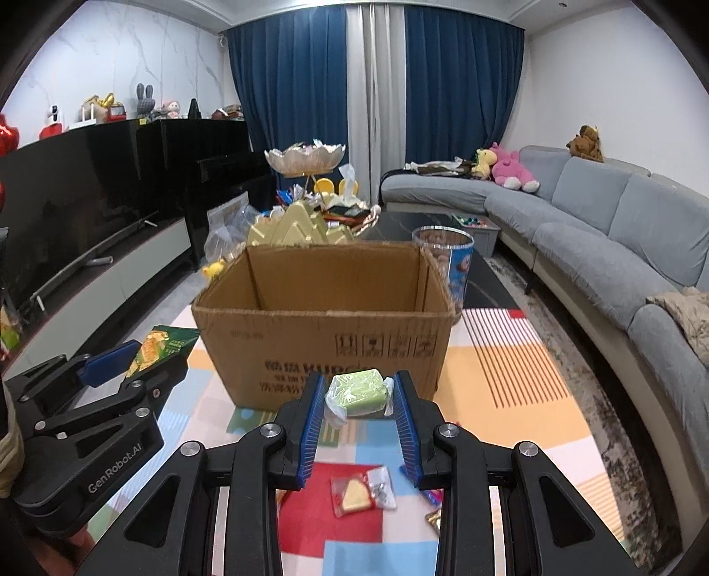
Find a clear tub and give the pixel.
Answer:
[448,262]

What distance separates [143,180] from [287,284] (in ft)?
6.057

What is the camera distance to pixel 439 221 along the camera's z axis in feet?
3.152

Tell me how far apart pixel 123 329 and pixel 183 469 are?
1571 mm

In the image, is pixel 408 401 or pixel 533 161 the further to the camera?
pixel 533 161

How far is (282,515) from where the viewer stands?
0.192 meters

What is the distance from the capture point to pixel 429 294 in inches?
11.61

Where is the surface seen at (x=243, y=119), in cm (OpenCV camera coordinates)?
(-116.9, -189.6, 213.8)

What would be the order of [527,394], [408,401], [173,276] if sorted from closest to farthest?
[408,401]
[527,394]
[173,276]

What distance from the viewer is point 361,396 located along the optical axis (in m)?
0.110

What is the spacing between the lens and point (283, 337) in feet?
0.727

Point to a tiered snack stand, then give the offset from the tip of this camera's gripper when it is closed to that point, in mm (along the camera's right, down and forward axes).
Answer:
(306, 164), offset (-116, -346, 410)

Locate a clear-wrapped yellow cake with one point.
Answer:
[359, 492]

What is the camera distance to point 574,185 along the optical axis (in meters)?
1.324

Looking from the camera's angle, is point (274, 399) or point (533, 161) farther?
point (533, 161)

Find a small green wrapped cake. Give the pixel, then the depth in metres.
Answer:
(359, 392), 0.111 metres

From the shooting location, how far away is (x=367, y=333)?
213 millimetres

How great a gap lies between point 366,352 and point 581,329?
4.238 feet

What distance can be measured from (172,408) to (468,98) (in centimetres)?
302.7

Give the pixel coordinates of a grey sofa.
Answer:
[621, 248]

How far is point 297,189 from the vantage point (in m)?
0.944

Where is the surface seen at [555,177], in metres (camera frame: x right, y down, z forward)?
(1.545, -1.004, 1.553)
